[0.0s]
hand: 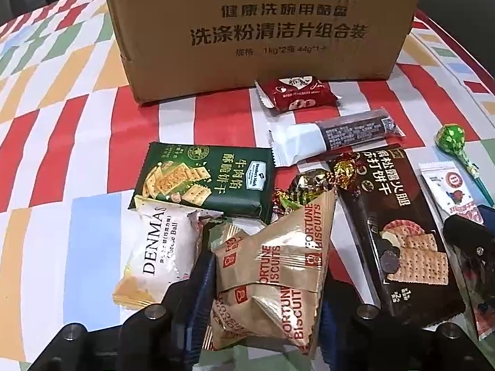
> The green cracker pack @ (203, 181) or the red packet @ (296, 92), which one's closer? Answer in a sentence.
In this photo, of the red packet @ (296, 92) and the green cracker pack @ (203, 181), the one closer to the camera is the green cracker pack.
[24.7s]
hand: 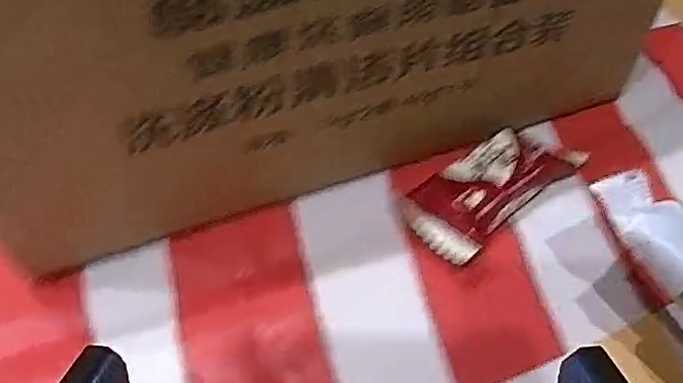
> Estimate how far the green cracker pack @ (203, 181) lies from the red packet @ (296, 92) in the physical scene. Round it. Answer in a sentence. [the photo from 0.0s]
The estimated distance from the green cracker pack @ (203, 181) to the red packet @ (296, 92) is 0.10 metres.
